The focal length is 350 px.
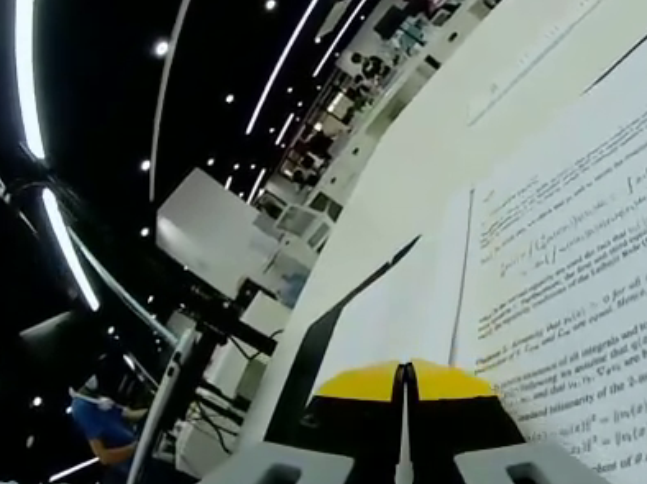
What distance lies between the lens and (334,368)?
0.913 feet

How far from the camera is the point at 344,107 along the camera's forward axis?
524.4 cm

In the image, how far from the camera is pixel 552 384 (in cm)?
8.1

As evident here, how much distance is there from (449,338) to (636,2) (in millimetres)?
267

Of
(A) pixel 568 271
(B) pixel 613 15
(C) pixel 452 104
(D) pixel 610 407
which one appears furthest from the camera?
(C) pixel 452 104

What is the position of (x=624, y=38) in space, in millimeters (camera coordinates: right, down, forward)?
(181, -128, 126)

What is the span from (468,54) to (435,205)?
1.594 ft

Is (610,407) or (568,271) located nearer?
(610,407)

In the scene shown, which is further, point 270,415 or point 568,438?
point 270,415

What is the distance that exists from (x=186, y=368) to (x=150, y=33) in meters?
3.319

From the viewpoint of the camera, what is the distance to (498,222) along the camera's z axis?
0.552 feet

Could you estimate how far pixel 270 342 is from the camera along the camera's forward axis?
0.642 m

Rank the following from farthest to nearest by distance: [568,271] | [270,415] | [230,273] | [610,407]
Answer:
[230,273] → [270,415] → [568,271] → [610,407]

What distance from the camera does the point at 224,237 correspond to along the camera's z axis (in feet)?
14.978

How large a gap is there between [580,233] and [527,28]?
380 mm

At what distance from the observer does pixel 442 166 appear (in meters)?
0.328

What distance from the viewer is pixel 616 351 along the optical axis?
0.065 metres

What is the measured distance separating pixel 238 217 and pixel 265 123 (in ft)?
5.912

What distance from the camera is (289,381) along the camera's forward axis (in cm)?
39.3

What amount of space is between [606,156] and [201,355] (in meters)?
0.487

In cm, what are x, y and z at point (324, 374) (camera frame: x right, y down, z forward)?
(-0.3, 11.7, 29.3)

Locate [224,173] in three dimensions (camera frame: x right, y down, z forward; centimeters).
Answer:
(-165.6, -108.2, 546.2)

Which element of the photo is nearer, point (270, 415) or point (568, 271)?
point (568, 271)
